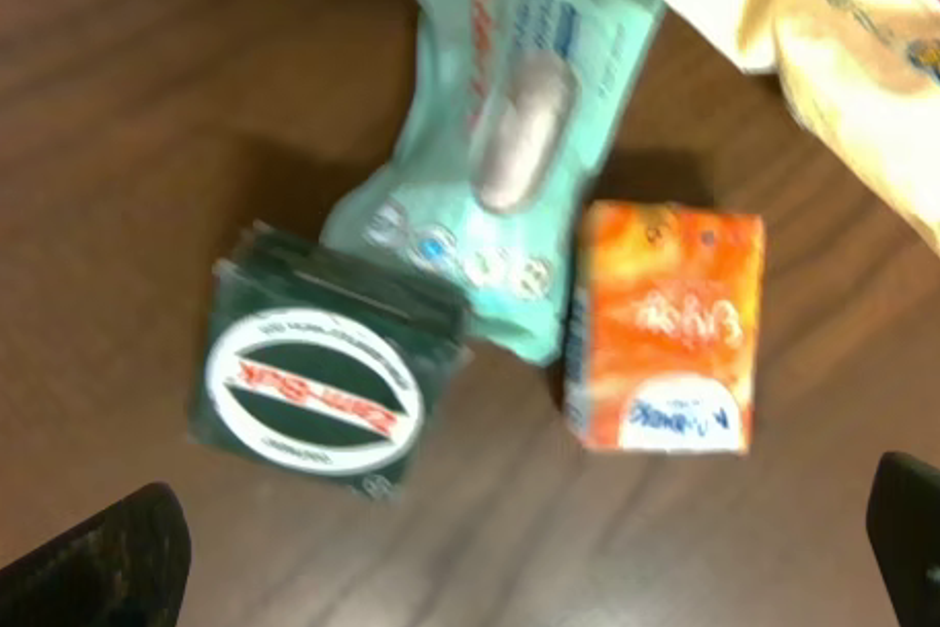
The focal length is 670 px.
**Question:** Swinging the camera to the right, is the small orange packet located at 669,270 lost from view earlier or later than the middle of the current shot?
**Answer:** later

**Question:** Is the right half of the image free of the small orange packet located at 669,270?
**Answer:** no

